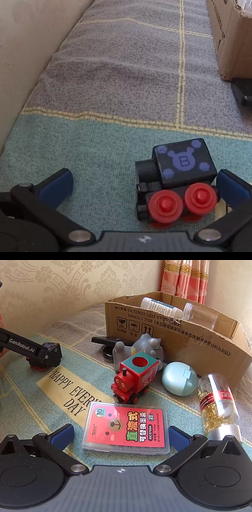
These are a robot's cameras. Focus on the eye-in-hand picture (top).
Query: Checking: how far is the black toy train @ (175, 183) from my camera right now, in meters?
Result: 0.123 meters
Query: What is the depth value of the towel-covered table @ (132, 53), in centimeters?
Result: 22.5 centimeters
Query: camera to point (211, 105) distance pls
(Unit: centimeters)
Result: 19.0 centimeters
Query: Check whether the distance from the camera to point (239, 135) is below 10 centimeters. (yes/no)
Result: No
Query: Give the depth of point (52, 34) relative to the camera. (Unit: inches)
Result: 9.1 inches
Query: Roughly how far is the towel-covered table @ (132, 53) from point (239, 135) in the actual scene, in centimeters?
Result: 13.5 centimeters
